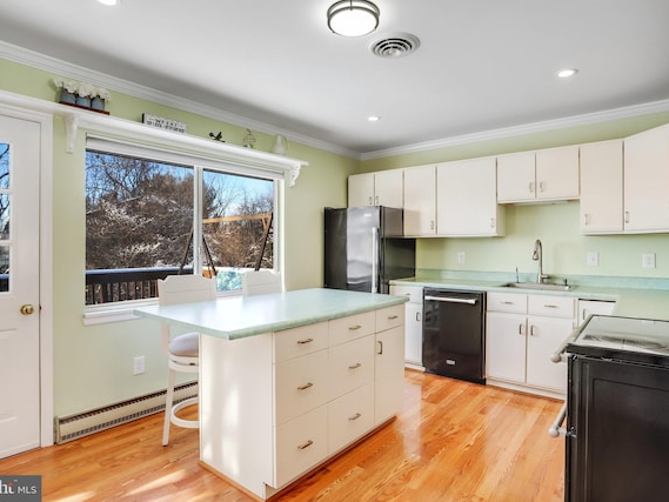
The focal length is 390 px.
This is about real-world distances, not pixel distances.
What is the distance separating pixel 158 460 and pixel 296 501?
90 centimetres

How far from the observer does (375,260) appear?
394 cm

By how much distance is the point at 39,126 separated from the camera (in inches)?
94.1

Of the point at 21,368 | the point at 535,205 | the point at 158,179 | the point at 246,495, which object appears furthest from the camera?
the point at 535,205

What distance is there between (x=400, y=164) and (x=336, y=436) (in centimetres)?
327

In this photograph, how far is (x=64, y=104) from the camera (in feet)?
8.05

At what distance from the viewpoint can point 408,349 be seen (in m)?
3.96

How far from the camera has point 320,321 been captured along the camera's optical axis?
2.07 metres

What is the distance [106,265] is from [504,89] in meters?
3.17

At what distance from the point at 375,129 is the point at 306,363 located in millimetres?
2684

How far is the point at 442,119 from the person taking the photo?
3.59 m

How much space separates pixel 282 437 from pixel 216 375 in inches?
19.1

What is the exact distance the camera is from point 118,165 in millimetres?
2898

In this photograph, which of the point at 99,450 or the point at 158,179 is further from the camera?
the point at 158,179

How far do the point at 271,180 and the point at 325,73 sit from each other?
5.10 feet

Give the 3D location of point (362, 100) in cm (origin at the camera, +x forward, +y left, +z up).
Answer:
(315, -23, 120)

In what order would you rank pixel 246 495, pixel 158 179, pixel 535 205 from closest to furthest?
1. pixel 246 495
2. pixel 158 179
3. pixel 535 205

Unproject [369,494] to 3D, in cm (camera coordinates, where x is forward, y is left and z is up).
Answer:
(195, -17, -120)

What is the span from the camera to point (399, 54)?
233cm

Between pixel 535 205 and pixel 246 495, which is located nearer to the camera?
pixel 246 495

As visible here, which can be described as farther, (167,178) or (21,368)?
(167,178)

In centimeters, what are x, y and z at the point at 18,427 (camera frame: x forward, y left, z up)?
(231, 184, -103)

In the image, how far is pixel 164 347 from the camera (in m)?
2.45
